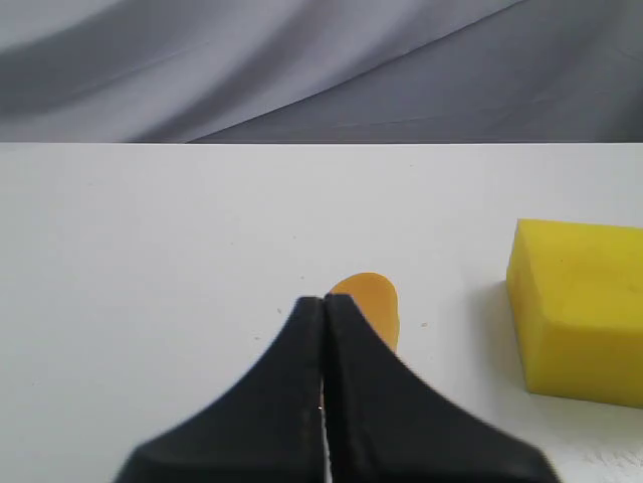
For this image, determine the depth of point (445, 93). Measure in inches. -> Close to 44.6 in.
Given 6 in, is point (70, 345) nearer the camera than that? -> no
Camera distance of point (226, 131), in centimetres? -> I'd say 116.9 cm.
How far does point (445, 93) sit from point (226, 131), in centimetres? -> It's about 51.5 cm.
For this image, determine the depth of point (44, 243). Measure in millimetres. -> 493 mm, roughly.
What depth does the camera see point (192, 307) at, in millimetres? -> I'd estimate 408 mm.
